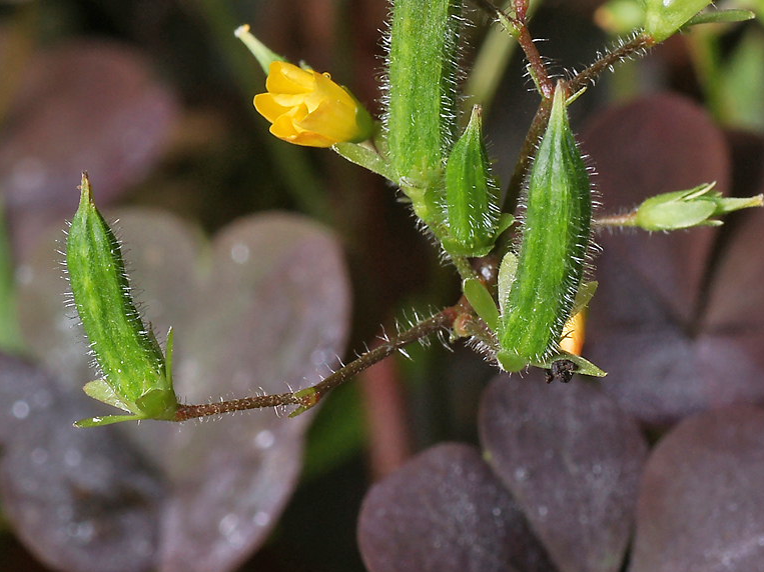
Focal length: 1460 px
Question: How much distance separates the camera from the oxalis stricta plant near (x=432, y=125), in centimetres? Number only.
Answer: 5.7

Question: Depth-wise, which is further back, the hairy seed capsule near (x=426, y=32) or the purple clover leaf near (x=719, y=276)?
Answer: purple clover leaf

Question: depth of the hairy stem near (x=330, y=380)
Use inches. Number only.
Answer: 2.2

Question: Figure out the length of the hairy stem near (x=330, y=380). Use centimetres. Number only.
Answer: 1.2

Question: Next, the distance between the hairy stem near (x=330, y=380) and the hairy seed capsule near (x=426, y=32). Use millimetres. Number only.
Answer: 14

